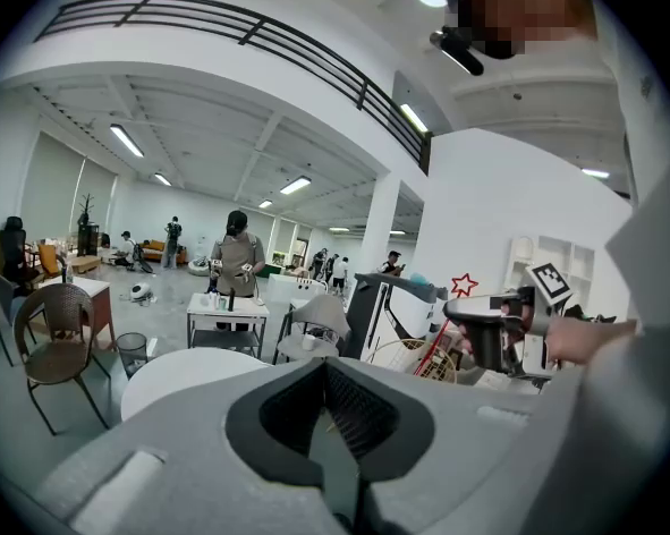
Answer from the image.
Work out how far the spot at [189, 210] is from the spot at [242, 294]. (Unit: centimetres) Roughly 478.1 centimetres
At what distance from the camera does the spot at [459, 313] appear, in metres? Roughly 0.202 metres
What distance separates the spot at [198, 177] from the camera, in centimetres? Roughly 351.2 centimetres
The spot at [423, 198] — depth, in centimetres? Roughly 250.0 centimetres
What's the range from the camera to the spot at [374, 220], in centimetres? Roughly 208.6 centimetres
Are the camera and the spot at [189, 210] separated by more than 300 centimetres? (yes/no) Yes
